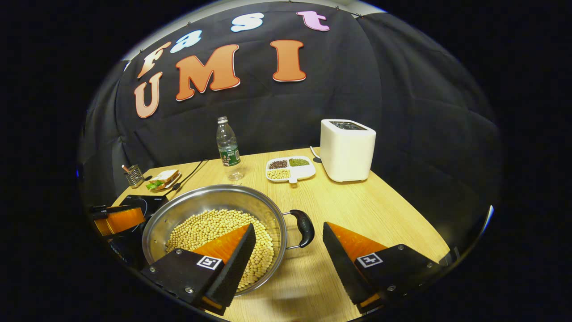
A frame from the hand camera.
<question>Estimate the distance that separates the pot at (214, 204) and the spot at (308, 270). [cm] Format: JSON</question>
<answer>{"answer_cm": 24.1}</answer>
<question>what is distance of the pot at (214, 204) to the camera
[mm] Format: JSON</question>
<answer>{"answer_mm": 275}</answer>
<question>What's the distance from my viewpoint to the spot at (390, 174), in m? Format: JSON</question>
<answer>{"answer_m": 0.729}</answer>
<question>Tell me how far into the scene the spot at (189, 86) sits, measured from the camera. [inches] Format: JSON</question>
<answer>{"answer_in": 19.0}</answer>
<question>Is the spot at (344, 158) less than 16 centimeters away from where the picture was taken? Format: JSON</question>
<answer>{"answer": false}</answer>
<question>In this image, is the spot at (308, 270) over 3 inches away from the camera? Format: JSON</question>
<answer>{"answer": true}</answer>
